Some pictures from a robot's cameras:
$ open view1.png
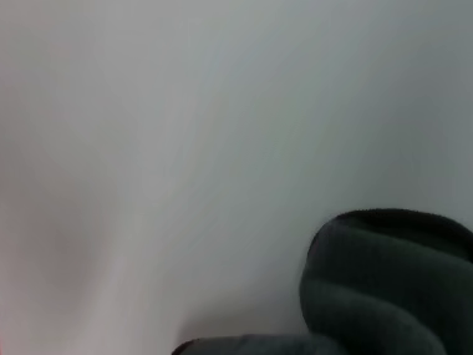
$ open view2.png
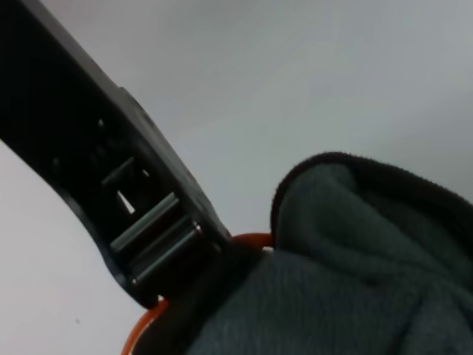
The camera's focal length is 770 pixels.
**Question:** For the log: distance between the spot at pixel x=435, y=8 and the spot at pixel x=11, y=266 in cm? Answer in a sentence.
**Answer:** Going straight from the spot at pixel x=435, y=8 to the spot at pixel x=11, y=266 covers 22.3 centimetres.

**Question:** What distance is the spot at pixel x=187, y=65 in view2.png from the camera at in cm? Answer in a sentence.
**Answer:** The spot at pixel x=187, y=65 in view2.png is at a depth of 38.2 centimetres.

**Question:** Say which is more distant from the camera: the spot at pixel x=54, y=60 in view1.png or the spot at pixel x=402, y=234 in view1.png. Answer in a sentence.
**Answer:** Between the spot at pixel x=54, y=60 in view1.png and the spot at pixel x=402, y=234 in view1.png, the more distant from the lens is the spot at pixel x=54, y=60 in view1.png.

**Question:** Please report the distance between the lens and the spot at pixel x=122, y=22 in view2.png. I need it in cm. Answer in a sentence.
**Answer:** The spot at pixel x=122, y=22 in view2.png sits 40.6 centimetres from the camera.

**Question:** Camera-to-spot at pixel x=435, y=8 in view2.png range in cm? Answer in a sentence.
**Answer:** The range from the camera to the spot at pixel x=435, y=8 in view2.png is 36.1 centimetres.

